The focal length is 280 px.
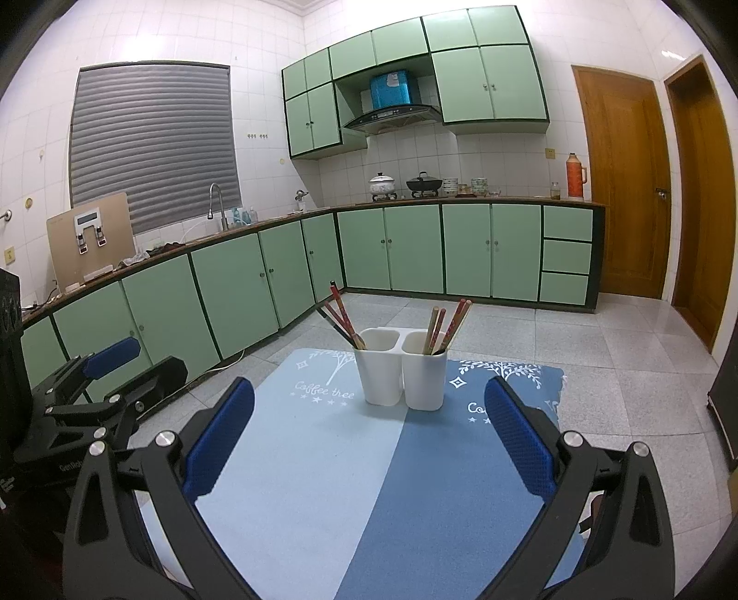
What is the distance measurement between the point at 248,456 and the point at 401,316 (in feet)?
5.547

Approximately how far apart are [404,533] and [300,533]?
12.9 centimetres

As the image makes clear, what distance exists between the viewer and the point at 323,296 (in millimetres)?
2357

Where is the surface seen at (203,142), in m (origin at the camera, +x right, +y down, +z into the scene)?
(-1.309, -1.250, 1.681)

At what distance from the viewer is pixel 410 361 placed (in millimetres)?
416

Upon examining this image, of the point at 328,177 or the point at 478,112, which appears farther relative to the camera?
the point at 328,177

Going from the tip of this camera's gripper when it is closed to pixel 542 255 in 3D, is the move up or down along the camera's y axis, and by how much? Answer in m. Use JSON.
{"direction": "up", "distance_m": 0.354}

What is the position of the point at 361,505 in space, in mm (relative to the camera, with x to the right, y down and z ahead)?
(-10, 263, 297)

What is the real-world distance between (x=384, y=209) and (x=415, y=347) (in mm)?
1872

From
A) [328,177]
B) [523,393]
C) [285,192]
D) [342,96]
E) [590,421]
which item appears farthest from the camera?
[328,177]

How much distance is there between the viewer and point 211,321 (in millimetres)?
1471

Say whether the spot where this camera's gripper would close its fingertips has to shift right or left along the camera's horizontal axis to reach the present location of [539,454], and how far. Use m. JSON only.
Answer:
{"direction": "right", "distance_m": 0.053}

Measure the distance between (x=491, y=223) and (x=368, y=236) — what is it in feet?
3.318

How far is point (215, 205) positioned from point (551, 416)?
2.341 m

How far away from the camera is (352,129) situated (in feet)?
7.374

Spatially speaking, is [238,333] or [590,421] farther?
[238,333]

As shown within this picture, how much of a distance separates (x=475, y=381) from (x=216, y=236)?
1611 mm

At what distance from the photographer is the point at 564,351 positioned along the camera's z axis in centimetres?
130.4

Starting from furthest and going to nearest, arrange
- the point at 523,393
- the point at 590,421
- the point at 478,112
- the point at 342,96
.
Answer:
the point at 342,96 → the point at 478,112 → the point at 590,421 → the point at 523,393

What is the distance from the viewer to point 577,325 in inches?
59.55

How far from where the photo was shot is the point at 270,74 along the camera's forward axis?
202.2cm

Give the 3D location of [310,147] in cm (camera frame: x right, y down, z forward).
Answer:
(-56.4, -145.6, 234.5)

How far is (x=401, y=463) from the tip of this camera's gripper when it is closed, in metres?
0.304

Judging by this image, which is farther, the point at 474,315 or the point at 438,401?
the point at 474,315

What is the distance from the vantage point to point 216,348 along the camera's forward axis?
1510 mm

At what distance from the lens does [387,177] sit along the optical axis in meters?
2.277

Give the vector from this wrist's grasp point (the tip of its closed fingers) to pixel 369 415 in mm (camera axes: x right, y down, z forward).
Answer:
(-2, 160, 334)
